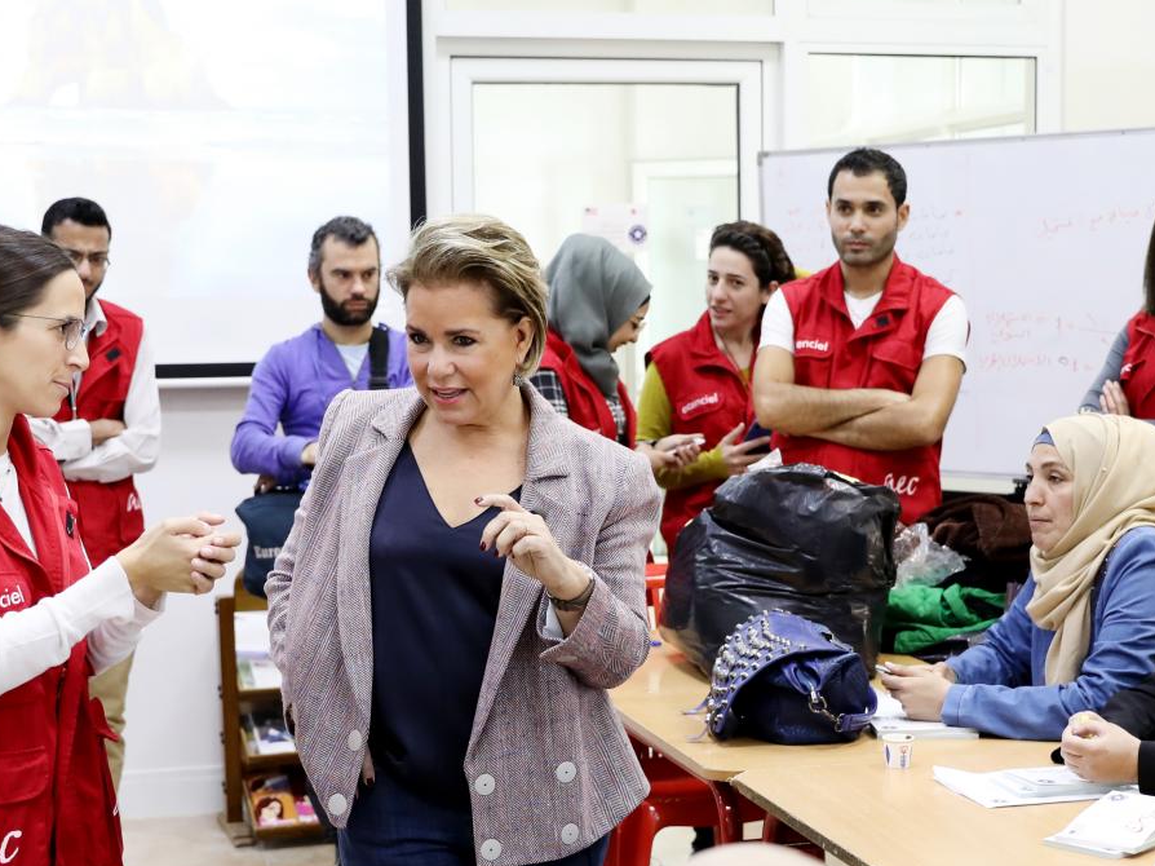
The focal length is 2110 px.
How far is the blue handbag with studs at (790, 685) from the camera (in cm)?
373.4
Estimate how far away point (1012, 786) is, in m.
3.35
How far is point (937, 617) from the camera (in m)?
4.66
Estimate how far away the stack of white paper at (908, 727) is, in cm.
380.3
